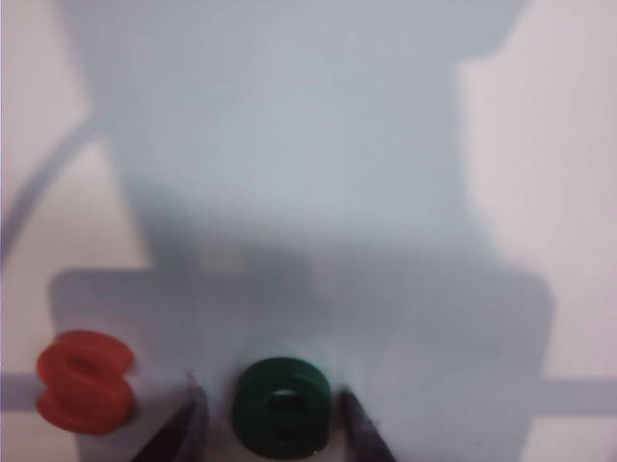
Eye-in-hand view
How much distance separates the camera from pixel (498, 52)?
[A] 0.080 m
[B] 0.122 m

A

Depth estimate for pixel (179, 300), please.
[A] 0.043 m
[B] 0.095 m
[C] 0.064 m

B

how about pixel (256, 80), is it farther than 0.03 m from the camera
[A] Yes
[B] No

A

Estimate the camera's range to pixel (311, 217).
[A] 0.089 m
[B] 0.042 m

A

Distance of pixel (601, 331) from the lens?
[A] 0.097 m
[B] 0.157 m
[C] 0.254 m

A

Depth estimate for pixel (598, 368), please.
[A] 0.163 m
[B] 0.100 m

B

